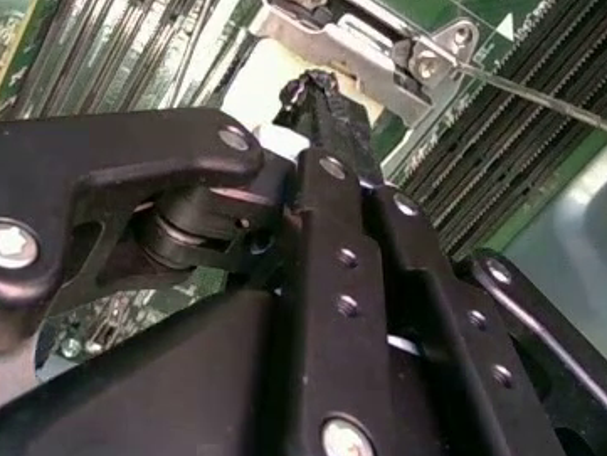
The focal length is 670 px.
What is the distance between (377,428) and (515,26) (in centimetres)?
15.8

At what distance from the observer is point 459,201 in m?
0.228

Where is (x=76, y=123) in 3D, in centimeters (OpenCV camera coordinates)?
(-3.3, -1.5, 9.5)

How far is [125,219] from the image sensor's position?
10.1 centimetres

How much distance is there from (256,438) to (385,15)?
0.143 meters

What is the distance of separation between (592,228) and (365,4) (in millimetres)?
102

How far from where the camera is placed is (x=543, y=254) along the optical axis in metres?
0.226

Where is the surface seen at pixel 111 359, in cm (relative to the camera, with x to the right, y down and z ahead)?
(-2.1, 1.4, 7.2)

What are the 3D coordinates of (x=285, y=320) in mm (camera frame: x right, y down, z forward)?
(-2, 11, 84)

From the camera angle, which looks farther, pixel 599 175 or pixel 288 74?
pixel 599 175

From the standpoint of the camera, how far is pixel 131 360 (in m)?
0.072

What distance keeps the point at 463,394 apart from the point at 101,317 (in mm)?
198

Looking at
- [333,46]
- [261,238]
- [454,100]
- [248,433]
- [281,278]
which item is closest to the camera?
[248,433]

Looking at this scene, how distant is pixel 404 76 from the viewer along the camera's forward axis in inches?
7.76

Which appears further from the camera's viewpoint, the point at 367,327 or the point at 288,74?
the point at 288,74

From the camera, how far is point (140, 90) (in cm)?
20.2

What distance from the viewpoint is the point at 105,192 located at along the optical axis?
90 mm

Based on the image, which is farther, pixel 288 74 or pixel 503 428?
pixel 288 74

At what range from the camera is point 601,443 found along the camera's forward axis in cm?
10.6

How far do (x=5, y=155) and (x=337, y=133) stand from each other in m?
0.083

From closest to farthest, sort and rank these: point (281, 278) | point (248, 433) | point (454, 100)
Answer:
point (248, 433), point (281, 278), point (454, 100)

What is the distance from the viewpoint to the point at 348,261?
98 millimetres
